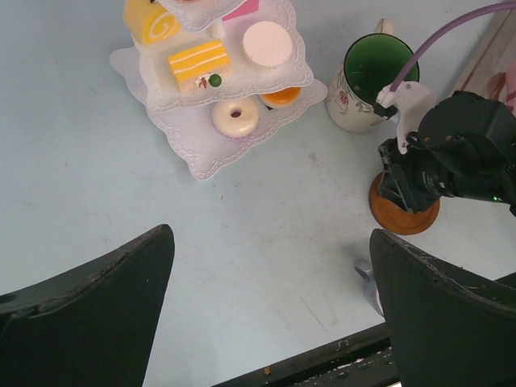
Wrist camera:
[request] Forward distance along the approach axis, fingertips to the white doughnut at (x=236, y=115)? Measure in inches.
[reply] 13.3in
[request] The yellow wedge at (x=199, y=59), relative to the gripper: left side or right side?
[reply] left
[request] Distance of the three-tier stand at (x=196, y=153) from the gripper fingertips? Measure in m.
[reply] 0.386m
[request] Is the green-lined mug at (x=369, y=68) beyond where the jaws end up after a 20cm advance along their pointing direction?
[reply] yes
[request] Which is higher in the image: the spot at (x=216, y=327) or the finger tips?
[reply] the finger tips
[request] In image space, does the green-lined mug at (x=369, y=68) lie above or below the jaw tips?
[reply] above
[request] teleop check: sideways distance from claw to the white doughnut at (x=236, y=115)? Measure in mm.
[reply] left 52mm
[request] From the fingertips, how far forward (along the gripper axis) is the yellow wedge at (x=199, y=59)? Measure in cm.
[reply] 27.7cm
